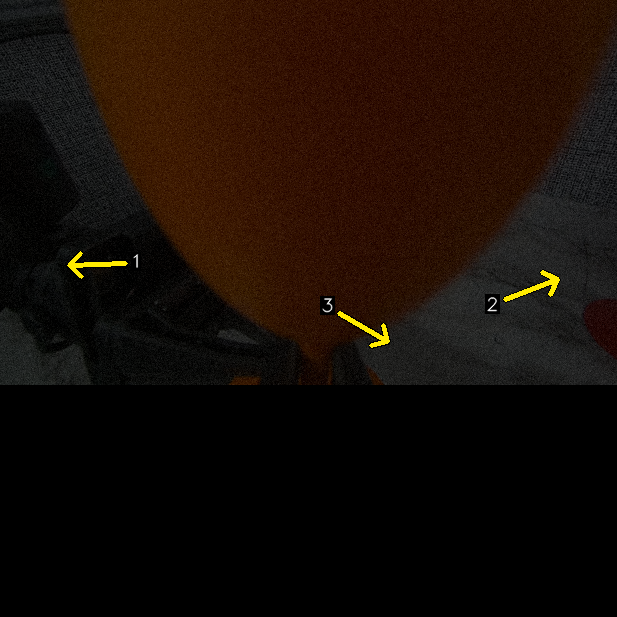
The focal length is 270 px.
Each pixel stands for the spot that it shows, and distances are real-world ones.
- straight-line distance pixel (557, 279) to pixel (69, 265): 46.3 cm.
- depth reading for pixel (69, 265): 12.0 cm.
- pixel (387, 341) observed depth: 31.0 cm.
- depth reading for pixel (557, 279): 32.5 cm.
